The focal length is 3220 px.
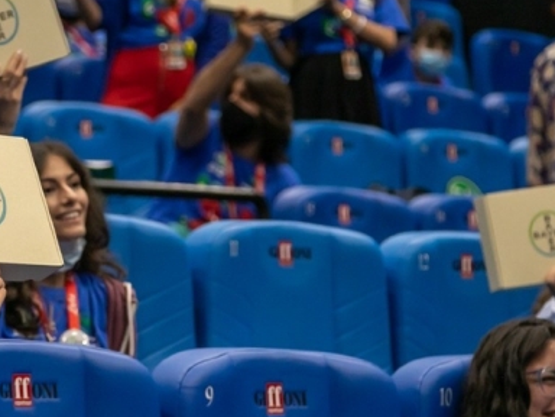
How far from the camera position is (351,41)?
1076 cm

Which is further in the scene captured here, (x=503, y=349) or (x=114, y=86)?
(x=114, y=86)

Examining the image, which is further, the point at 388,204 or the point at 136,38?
the point at 136,38

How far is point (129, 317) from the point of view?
6.17 metres

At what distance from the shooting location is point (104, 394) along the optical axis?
17.1 ft

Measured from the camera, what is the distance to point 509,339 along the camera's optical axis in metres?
5.80

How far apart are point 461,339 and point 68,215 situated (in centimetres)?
196

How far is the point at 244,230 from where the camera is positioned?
710cm

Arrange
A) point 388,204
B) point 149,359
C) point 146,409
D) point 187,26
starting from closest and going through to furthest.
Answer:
point 146,409
point 149,359
point 388,204
point 187,26

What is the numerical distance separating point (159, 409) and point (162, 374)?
114 millimetres

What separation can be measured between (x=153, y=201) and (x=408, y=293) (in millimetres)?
1191

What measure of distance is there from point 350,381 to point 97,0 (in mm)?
6598

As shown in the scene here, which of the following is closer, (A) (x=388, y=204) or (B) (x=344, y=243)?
(B) (x=344, y=243)

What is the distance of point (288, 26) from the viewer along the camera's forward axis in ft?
35.4

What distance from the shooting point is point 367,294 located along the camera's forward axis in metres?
7.35

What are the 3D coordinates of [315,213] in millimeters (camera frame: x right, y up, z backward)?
(99, -13, -8364)

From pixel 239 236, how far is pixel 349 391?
1463mm

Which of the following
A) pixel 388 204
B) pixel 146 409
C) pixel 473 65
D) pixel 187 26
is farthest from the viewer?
pixel 473 65

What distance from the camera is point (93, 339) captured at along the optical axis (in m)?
5.99

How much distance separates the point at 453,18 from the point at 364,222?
7.47 m

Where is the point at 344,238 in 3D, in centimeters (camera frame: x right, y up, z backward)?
(15, -7, -731)

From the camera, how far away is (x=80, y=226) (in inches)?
229

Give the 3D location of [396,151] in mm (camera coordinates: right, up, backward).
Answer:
(386, 185, -10456)
